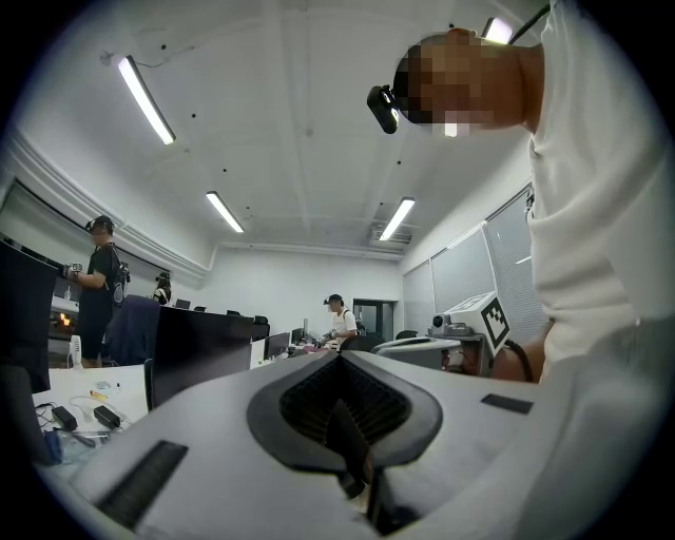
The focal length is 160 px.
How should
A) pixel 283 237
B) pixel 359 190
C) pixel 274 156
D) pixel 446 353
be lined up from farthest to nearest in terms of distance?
1. pixel 283 237
2. pixel 359 190
3. pixel 274 156
4. pixel 446 353

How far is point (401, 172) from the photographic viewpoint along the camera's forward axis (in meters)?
2.484

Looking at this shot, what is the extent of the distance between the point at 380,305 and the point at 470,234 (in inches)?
112.30

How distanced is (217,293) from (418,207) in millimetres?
5273

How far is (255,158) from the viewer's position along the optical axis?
2.116m

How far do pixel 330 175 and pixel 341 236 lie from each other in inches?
71.08

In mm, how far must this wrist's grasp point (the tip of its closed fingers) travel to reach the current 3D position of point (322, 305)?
3688

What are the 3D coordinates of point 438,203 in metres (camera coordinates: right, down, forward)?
(1.786, -1.210, 2.462)

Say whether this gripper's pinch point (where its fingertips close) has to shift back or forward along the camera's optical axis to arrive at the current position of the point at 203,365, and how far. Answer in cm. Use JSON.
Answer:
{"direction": "forward", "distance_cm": 31.0}

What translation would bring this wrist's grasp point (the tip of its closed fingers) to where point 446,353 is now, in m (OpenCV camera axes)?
(0.120, 0.046, 0.044)

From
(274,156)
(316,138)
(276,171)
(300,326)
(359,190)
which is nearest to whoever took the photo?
(316,138)

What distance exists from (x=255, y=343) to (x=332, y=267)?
8.004 feet

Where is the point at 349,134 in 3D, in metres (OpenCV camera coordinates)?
(0.153, -1.905, 1.826)

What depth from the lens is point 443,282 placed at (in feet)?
7.505

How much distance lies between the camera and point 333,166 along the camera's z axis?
2366mm

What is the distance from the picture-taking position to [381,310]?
4.103 metres

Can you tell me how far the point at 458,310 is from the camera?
194 millimetres

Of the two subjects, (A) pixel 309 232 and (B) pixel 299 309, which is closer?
(B) pixel 299 309

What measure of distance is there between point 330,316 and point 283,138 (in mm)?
3513

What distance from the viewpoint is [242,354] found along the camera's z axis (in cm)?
72.4

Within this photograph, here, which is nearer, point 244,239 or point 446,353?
point 446,353

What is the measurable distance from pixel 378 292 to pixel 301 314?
1954 mm

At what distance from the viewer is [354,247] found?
12.770ft

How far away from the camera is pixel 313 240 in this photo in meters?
4.101

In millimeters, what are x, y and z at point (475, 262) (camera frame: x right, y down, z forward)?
(1748, -105, 1672)

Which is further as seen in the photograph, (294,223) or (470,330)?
(294,223)

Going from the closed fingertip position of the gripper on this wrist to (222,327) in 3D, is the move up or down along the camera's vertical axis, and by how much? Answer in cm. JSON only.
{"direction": "down", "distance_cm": 18.6}
